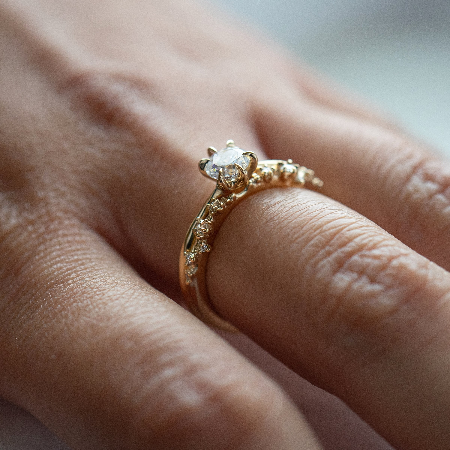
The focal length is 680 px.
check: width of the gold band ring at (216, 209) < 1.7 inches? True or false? True.
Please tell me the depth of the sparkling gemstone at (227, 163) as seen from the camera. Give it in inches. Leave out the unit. 3.1
